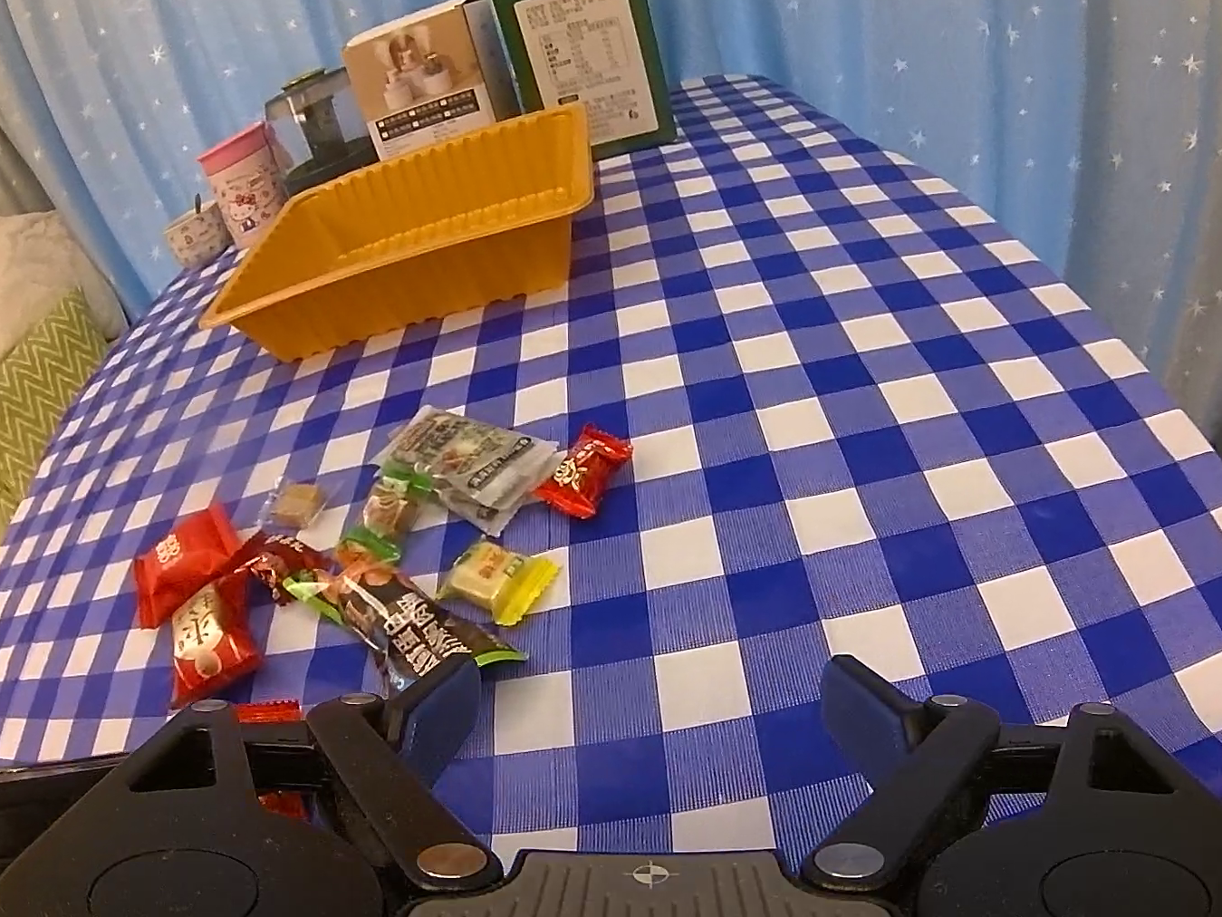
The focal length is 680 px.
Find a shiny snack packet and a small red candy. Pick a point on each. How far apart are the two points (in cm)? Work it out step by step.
Shiny snack packet: at (200, 545), depth ≈ 28.0 cm
Small red candy: at (578, 483), depth ≈ 26.2 cm
Difference across the image ≈ 19.4 cm
Depth difference = 28.0 - 26.2 = 1.8 cm
Straight-line distance = sqrt(difference across the image^2 + depth difference^2) = sqrt(19.4^2 + 1.8^2) = 19.5 cm
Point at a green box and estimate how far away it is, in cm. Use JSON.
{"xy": [572, 13], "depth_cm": 45.5}
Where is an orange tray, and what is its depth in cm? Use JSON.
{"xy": [361, 237], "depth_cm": 51.6}
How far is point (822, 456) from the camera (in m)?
0.264
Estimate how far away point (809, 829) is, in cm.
16.7
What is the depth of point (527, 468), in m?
0.272
